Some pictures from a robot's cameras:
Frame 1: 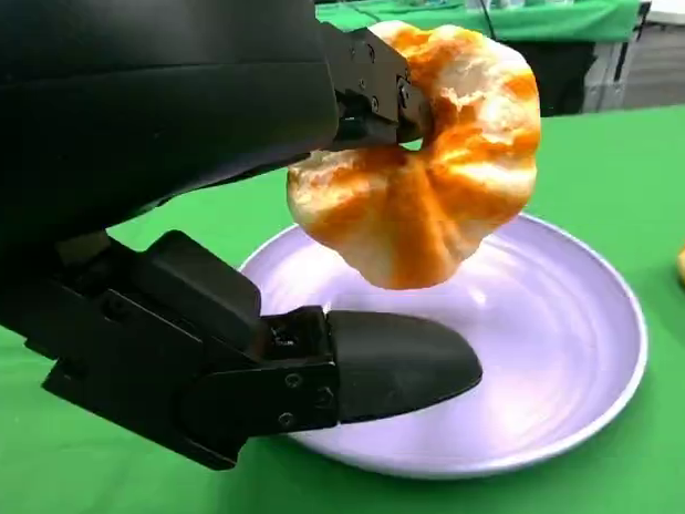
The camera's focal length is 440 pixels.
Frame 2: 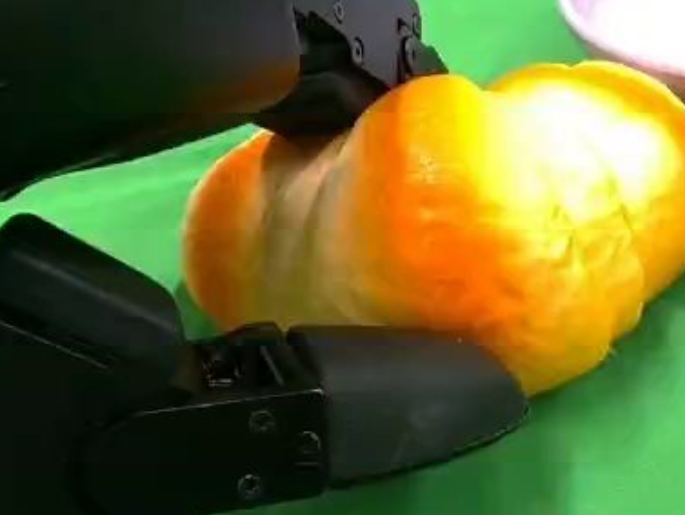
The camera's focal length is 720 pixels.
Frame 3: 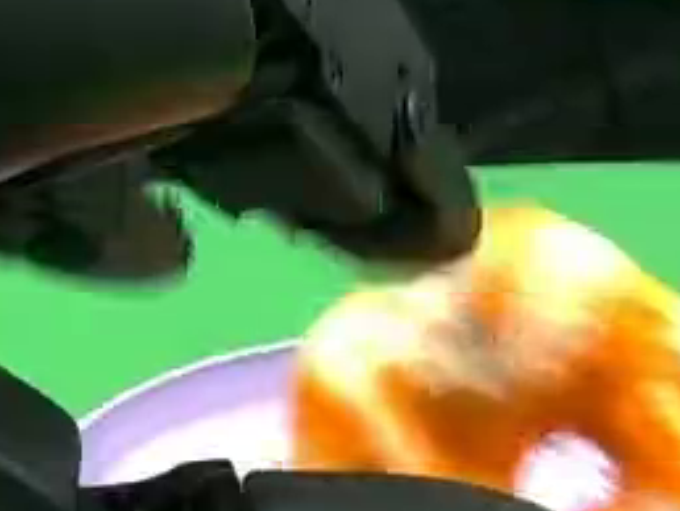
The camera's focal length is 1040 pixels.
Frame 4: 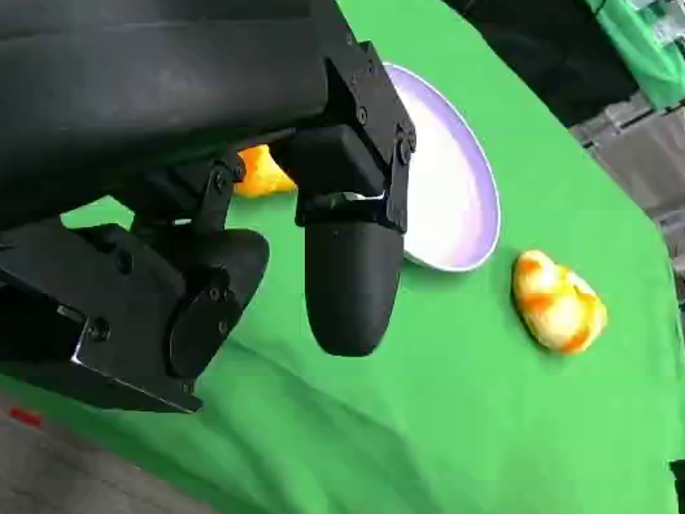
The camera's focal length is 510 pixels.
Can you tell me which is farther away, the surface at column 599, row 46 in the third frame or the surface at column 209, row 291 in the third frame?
The surface at column 599, row 46 in the third frame
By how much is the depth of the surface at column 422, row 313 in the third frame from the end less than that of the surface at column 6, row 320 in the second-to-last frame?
279 mm
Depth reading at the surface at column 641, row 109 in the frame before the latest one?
About 931 mm
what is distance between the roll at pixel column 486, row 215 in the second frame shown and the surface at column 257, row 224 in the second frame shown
About 51 mm
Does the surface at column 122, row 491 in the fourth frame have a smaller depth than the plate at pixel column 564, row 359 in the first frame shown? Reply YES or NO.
NO
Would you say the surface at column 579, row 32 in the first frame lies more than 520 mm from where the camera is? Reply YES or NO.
YES
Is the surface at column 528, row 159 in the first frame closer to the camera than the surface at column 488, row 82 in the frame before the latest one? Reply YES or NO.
YES
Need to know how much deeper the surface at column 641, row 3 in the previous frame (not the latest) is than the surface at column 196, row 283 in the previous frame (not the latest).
About 479 mm
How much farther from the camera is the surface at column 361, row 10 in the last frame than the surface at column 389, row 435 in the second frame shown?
419 mm
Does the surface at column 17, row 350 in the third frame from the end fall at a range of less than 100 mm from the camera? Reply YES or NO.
YES
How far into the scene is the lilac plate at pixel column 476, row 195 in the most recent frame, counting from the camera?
About 490 mm
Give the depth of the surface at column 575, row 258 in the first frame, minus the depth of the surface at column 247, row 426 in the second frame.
155 mm
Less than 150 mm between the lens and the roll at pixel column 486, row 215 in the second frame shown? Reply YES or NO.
YES
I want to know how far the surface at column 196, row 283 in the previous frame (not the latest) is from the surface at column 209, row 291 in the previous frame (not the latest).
About 8 mm
